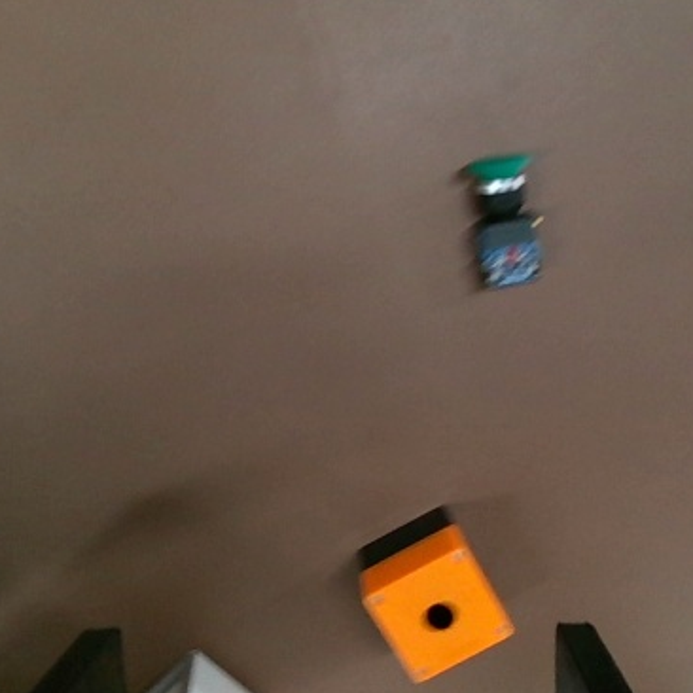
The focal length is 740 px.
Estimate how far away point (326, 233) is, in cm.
46.7
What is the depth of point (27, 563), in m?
0.504
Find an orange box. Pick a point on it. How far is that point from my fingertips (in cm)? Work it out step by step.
Where the fingertips would meet: pixel (340, 637), depth ≈ 16.4 cm
Orange box: pixel (432, 603), depth ≈ 47.7 cm
Ahead = object depth - fingertip depth = 47.7 - 16.4 = 31.3 cm
Right of the fingertips ≈ 4.0 cm
Down from the fingertips ≈ 9.2 cm
Distance = sqrt(ahead^2 + right^2 + down^2) = sqrt(31.3^2 + 4.0^2 + 9.2^2) = 32.9 cm
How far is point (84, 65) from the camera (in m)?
0.425
